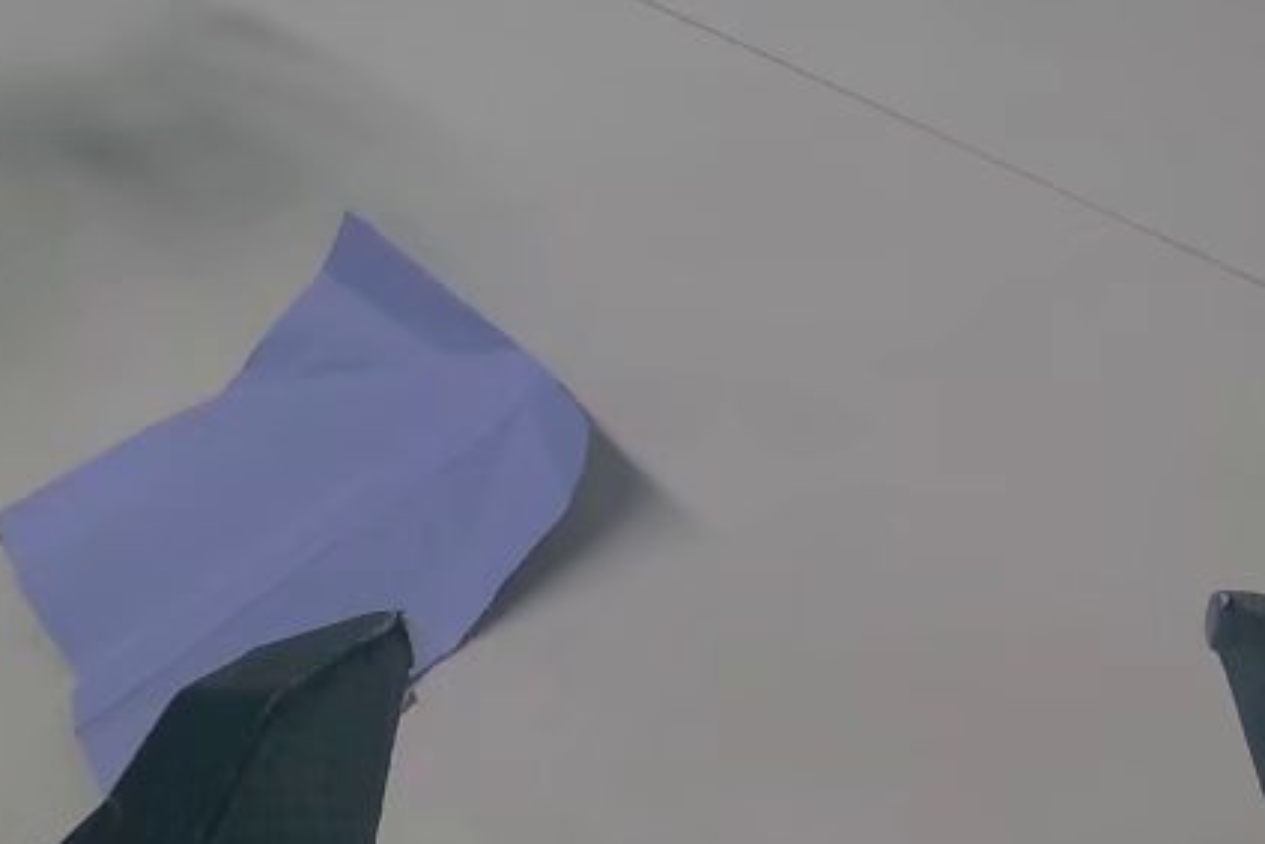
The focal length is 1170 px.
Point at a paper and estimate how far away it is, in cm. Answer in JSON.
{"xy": [392, 454], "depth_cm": 27.9}
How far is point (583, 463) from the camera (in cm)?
25.5
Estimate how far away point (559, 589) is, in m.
0.251
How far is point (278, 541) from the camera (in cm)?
27.2
